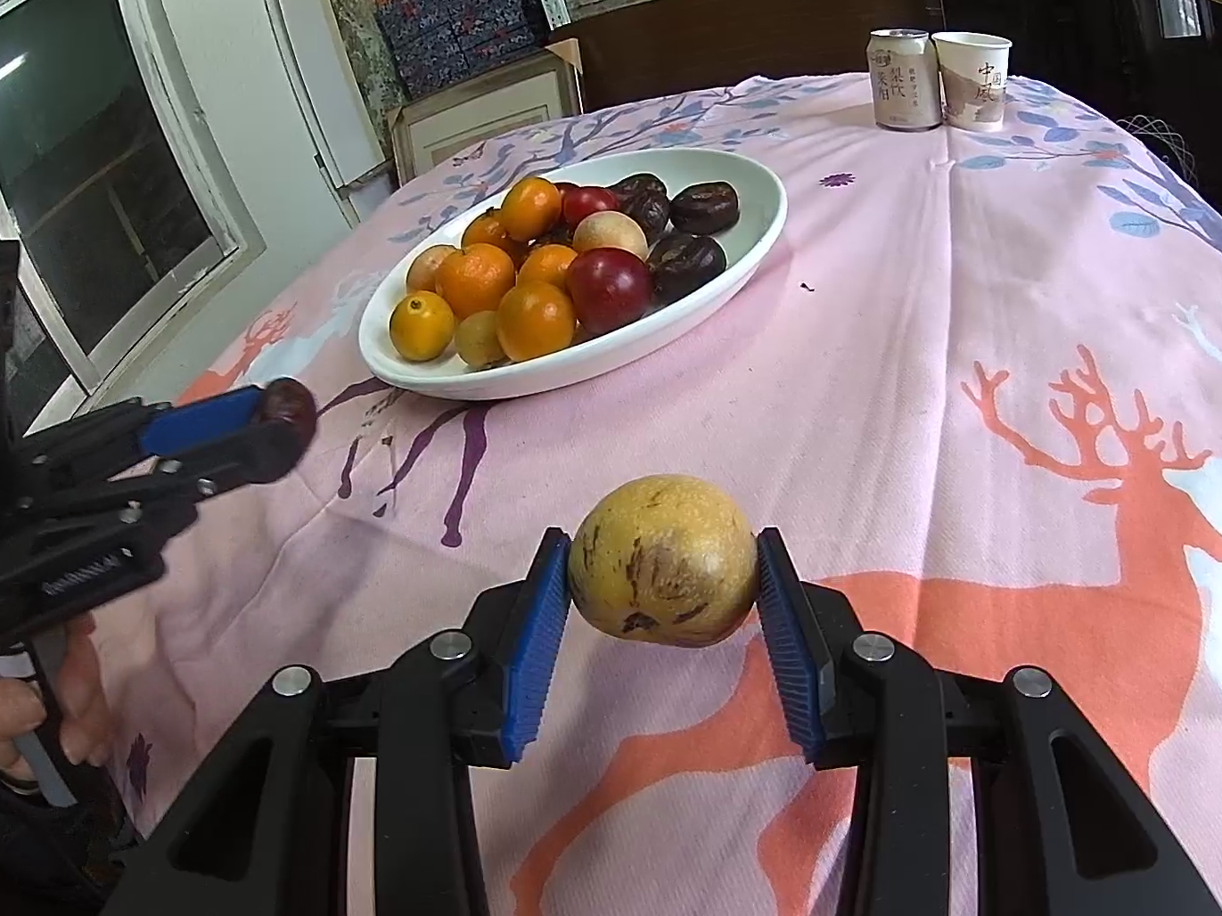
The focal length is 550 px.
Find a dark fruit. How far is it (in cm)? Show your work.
Position in the image: (703, 208)
Opposite edges: (671, 212), (739, 205)
Size in the image = √((739 - 671)² + (212 - 205)²) = 68 px
Physical size ≈ 3.9 cm
Distance = focal length · physical size / size in the image = 550 · 3.9 / 68 = 31.5 cm
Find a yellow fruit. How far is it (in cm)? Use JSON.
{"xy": [663, 554], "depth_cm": 10.1}
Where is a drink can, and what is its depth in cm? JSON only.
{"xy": [901, 56], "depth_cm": 36.3}
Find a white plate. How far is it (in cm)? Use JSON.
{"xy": [446, 378], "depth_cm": 21.3}
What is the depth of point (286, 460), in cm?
14.9
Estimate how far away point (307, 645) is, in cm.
16.7
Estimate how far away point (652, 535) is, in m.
0.10
